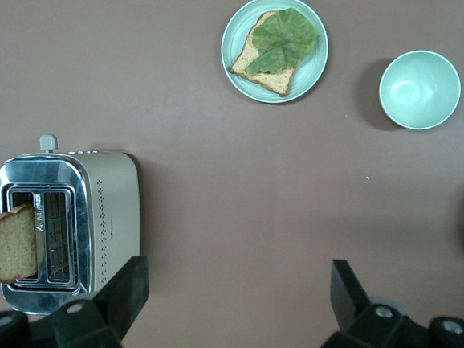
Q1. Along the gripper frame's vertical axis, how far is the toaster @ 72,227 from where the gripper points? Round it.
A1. Shift 7 cm down.

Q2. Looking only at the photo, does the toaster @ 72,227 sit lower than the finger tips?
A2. No.

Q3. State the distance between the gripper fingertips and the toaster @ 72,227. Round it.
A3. About 41 cm from the toaster @ 72,227.

